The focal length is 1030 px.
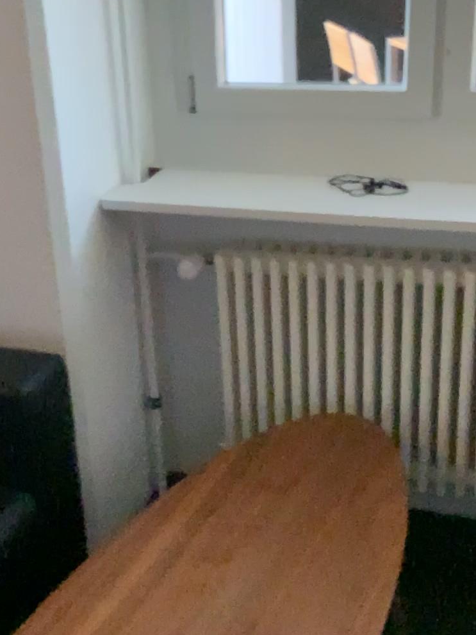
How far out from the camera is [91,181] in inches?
92.9

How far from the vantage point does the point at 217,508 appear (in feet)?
6.84

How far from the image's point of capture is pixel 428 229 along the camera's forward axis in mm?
2268

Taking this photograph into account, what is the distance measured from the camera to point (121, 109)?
2.46 m

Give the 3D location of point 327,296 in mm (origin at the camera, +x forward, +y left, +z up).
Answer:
(2471, -215, 50)

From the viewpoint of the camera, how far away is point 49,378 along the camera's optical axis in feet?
7.11

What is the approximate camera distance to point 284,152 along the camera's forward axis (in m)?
2.61

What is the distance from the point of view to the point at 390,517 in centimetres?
203

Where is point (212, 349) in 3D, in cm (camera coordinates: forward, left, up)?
(269, 7, -8)

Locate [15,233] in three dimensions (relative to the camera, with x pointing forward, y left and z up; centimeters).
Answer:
(230, 50, 19)

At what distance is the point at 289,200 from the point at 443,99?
1.47ft

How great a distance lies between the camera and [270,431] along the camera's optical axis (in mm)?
2468

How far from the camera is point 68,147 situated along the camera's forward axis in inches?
88.4
